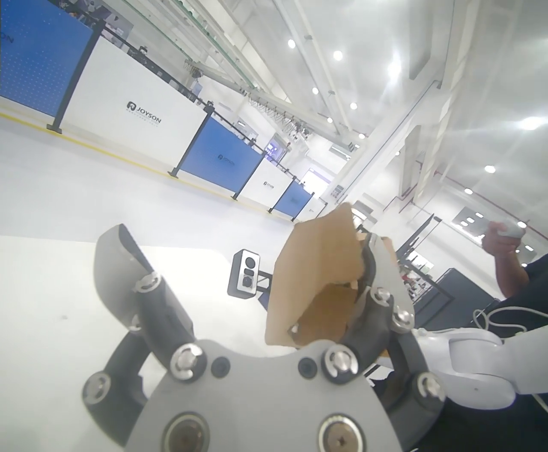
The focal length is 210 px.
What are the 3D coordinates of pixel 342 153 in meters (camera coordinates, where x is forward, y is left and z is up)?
(6.566, -2.462, 2.330)

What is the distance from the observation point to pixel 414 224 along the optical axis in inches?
253.24

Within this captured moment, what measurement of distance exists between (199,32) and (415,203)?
7.79 m

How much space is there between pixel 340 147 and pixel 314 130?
1.02m

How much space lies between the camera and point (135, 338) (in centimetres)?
7.9

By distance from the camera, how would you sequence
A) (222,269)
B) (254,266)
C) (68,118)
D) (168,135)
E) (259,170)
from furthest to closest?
(259,170)
(168,135)
(68,118)
(222,269)
(254,266)

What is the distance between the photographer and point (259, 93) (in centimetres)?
619.0

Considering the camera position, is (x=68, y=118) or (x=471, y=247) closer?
(x=68, y=118)

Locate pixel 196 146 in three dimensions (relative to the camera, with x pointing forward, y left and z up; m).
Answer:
(3.167, 1.086, 1.245)

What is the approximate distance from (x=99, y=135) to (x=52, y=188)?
4.414 ft

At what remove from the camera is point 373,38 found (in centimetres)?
370.7

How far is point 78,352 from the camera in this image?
10.52 inches

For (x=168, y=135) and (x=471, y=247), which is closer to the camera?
(x=168, y=135)

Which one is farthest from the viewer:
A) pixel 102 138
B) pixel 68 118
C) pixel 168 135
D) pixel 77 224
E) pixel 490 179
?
pixel 490 179

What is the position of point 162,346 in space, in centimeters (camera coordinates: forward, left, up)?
(6.6, 3.4, -4.0)

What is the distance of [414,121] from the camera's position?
4.62 meters

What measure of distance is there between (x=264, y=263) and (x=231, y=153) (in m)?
2.07

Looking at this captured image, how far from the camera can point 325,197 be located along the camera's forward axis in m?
6.12

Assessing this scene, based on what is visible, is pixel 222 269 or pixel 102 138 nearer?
pixel 222 269

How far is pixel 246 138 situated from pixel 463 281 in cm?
425.1

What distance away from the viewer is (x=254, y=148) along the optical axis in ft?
12.70

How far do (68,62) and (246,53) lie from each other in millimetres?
5030

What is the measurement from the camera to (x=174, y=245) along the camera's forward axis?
1873mm
